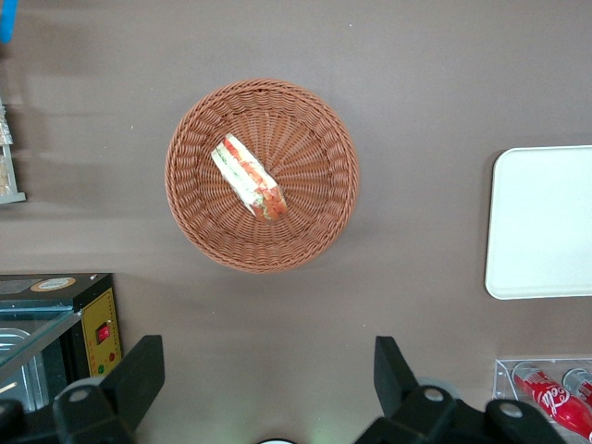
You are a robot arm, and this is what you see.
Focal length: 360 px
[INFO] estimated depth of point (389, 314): 652 millimetres
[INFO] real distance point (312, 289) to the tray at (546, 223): 421 millimetres
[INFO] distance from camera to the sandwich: 494 millimetres
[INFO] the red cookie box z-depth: can't see any red cookie box
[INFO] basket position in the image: (200, 223)
